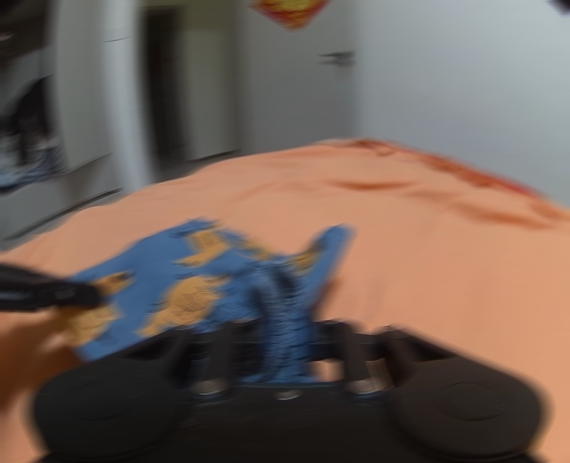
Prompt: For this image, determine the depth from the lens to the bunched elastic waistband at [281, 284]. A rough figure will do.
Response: I'd say 15 cm.

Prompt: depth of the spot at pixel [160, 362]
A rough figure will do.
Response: It's 6 cm away.

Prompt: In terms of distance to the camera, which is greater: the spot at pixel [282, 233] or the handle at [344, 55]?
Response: The farther one is the handle at [344, 55].

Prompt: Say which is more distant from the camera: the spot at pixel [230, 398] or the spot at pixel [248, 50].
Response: The spot at pixel [248, 50] is the farther one.

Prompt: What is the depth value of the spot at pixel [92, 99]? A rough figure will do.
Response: 109 cm from the camera.

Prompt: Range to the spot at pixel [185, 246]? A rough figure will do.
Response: About 25 cm.

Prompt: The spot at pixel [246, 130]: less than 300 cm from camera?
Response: Yep

